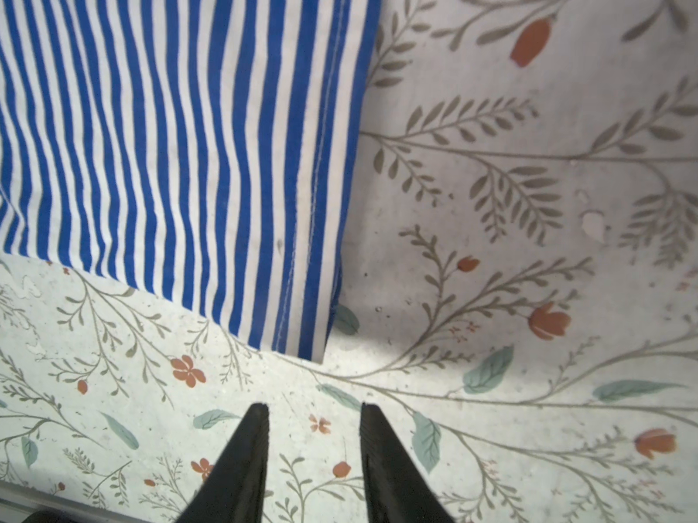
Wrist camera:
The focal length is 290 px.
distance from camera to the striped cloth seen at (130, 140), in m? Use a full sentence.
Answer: In this image, the depth of the striped cloth is roughly 0.118 m.
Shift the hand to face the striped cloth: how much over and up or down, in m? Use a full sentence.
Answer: You point straight at the striped cloth after moving 0.075 m left and 0.074 m up.
